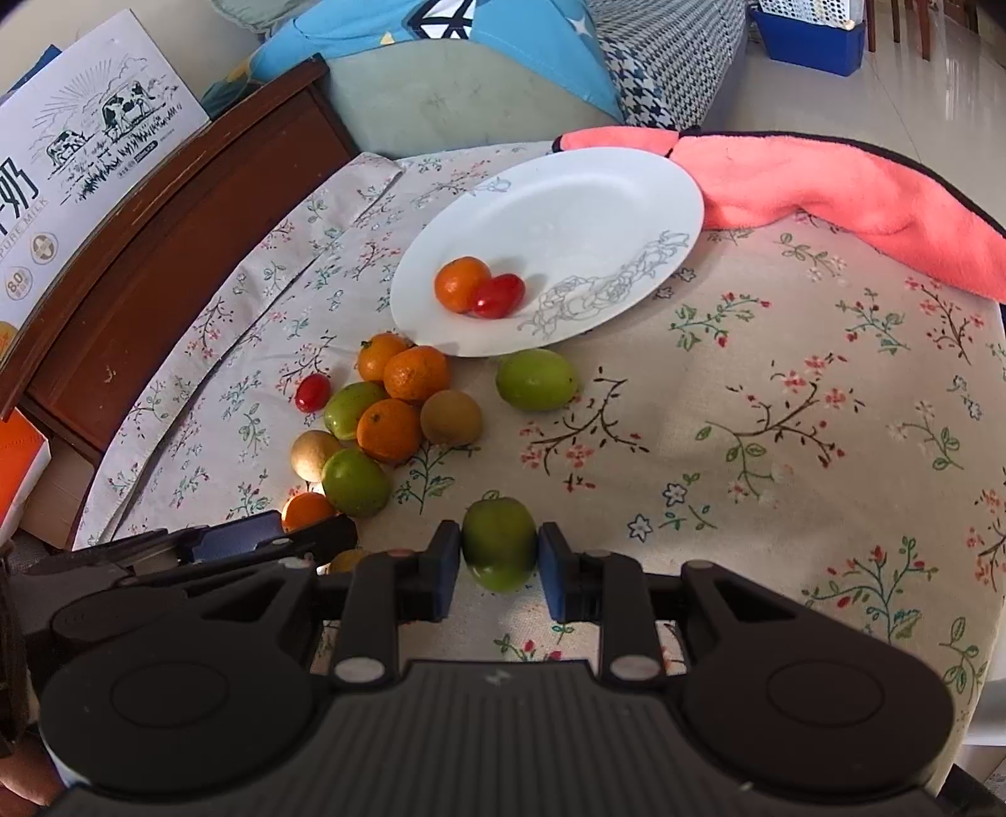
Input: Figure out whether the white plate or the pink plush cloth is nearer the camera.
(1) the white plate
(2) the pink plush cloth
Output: 2
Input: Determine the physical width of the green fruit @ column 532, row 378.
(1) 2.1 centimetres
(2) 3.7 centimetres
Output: 2
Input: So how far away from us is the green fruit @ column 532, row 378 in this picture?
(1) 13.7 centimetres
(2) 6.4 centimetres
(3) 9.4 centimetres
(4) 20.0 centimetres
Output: 4
